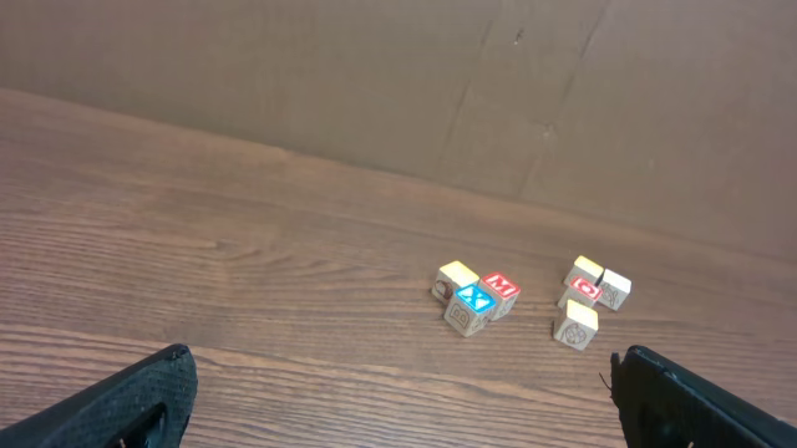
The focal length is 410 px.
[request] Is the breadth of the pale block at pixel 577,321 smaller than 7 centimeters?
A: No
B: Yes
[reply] B
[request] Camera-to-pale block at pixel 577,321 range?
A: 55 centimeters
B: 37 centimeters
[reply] B
